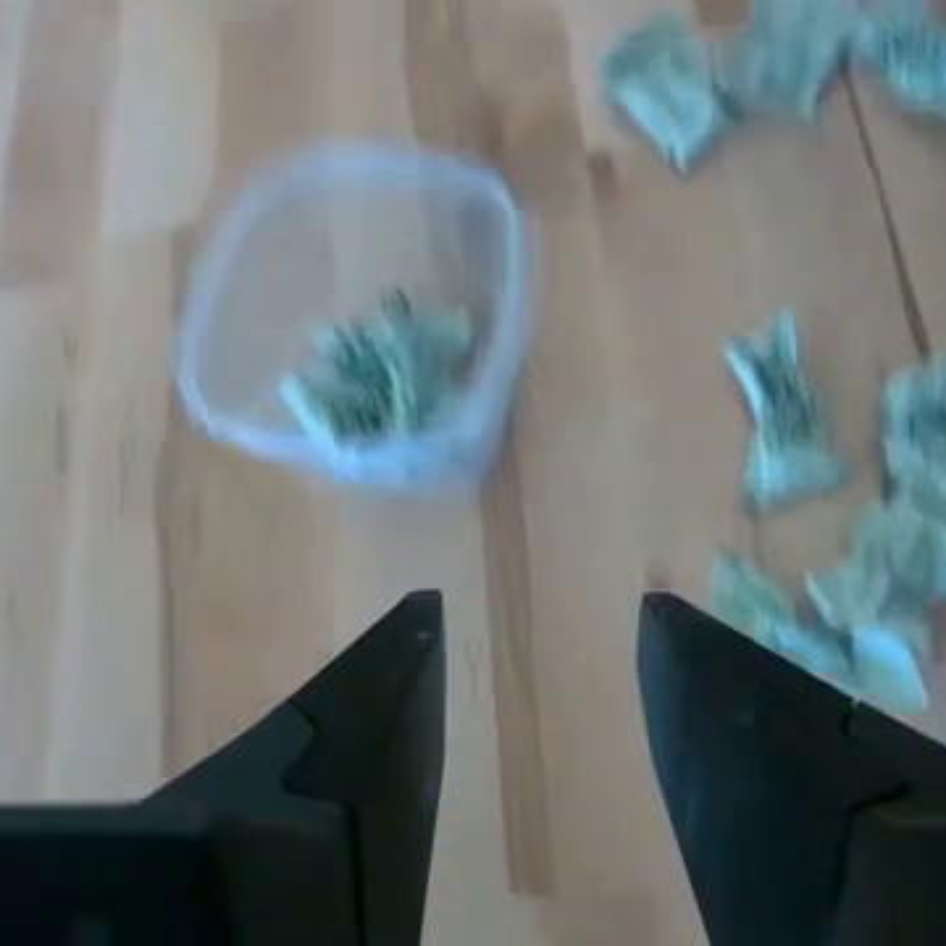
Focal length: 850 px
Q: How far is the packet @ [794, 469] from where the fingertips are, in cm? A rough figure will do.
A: 14 cm.
